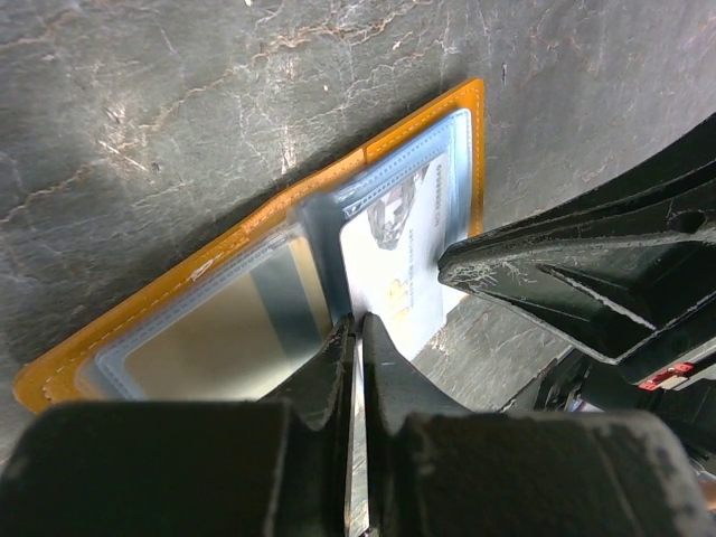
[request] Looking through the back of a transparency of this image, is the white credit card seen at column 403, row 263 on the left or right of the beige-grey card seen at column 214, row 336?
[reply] Left.
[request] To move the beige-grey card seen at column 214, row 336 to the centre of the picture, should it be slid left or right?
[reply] Right.
